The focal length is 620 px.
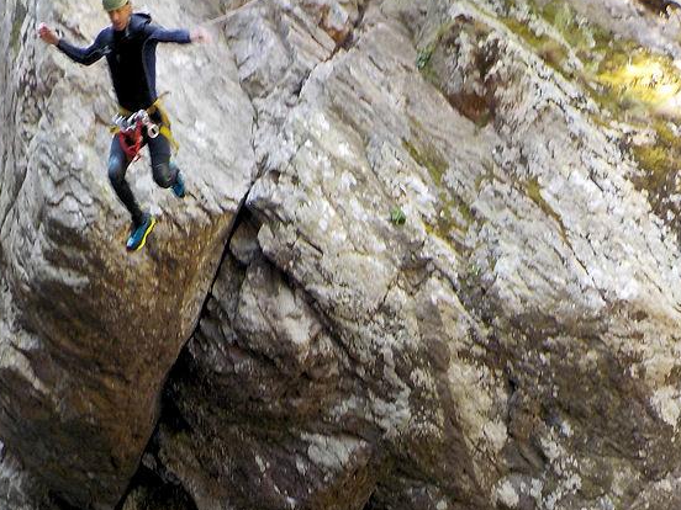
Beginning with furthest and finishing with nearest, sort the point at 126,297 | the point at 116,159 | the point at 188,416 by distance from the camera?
the point at 188,416, the point at 126,297, the point at 116,159

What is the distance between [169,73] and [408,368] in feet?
13.2

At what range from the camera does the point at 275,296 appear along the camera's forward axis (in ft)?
20.8

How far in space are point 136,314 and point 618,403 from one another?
4841 mm

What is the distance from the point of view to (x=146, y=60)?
4.71 m

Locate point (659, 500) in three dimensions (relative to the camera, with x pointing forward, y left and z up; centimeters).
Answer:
(650, -321, -247)

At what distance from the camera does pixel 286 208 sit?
20.7 feet

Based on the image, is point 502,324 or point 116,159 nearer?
point 116,159

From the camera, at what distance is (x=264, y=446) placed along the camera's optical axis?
6.70 m

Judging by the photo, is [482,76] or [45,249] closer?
[45,249]

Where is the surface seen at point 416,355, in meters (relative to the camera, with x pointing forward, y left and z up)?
(6.42, -0.77, -1.02)

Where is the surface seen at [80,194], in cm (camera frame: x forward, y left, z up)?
(541, 229, 54)

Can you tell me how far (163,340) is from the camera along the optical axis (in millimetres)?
6213

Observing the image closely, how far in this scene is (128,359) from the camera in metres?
6.14

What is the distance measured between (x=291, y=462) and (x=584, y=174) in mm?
4430

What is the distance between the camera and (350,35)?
833cm

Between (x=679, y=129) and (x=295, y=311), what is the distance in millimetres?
4905

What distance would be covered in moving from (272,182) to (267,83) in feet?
5.58

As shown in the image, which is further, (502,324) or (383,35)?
(383,35)

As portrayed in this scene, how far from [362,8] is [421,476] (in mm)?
6357

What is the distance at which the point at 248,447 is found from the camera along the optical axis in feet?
22.2

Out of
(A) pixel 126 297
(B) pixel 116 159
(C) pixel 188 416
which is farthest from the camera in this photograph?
(C) pixel 188 416

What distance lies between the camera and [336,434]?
21.5 feet
